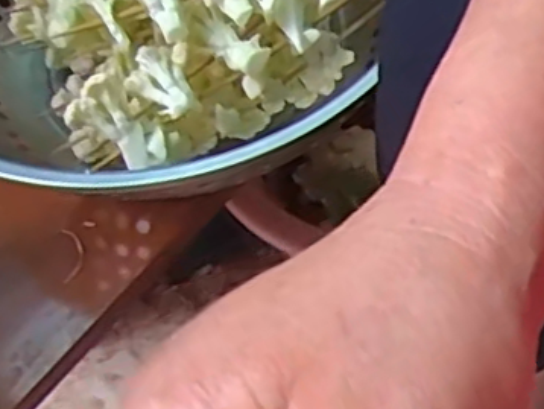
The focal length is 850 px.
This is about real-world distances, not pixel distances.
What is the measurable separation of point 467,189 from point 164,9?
27.9cm

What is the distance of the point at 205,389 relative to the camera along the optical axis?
0.537ft

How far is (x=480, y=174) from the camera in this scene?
181mm

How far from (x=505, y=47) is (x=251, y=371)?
9.9cm

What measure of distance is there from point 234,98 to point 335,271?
0.307m

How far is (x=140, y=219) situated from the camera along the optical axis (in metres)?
0.522

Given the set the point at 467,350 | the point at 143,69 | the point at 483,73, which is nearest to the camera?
the point at 467,350

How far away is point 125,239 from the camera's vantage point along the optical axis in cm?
52.9

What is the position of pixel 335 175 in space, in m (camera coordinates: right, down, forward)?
(0.053, -0.024, 0.713)

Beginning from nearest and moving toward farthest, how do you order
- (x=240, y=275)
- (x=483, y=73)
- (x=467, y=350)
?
(x=467, y=350), (x=483, y=73), (x=240, y=275)

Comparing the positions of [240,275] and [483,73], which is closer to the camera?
[483,73]

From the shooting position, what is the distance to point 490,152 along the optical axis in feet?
0.599

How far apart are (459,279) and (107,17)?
12.25 inches

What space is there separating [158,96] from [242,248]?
379 millimetres

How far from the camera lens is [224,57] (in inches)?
16.75

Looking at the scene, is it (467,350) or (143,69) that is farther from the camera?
(143,69)

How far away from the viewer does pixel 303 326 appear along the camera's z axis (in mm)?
161

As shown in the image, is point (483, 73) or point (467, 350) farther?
point (483, 73)

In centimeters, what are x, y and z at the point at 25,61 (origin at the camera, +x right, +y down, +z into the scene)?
(-15.7, -9.2, 56.5)

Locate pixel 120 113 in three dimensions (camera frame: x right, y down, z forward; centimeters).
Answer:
(-7.5, -4.6, 43.9)

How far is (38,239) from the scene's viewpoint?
1.709 feet

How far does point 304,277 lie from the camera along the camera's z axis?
171mm
